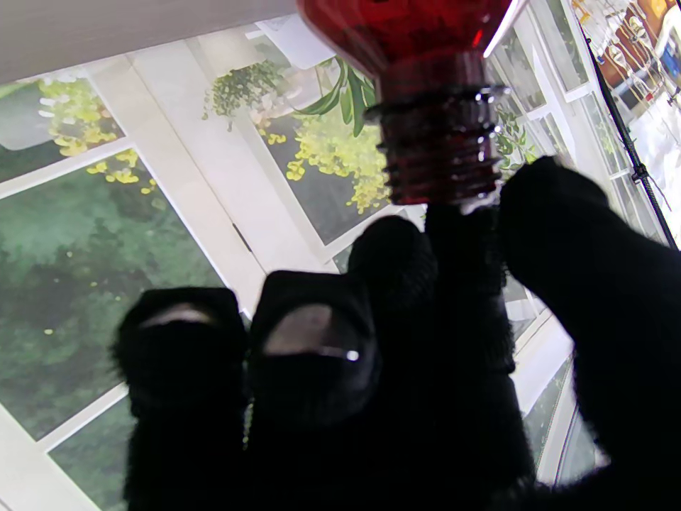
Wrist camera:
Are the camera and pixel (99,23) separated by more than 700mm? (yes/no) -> no
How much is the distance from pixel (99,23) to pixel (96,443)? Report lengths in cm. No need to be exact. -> 38
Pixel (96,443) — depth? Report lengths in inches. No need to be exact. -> 14
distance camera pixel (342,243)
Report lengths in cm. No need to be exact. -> 54
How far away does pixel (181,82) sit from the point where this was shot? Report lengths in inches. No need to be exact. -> 17
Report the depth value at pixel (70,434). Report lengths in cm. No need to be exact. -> 36
